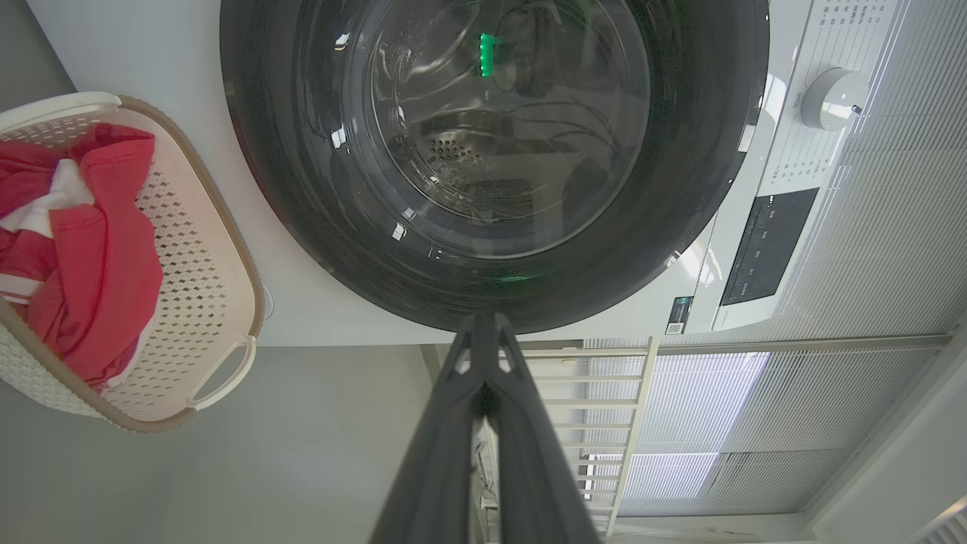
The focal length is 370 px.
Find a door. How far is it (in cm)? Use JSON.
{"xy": [710, 137], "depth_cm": 32.0}
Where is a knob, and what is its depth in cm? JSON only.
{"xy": [832, 97], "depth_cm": 32.1}
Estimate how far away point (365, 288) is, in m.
0.42
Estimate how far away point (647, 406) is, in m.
1.77
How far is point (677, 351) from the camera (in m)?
1.56
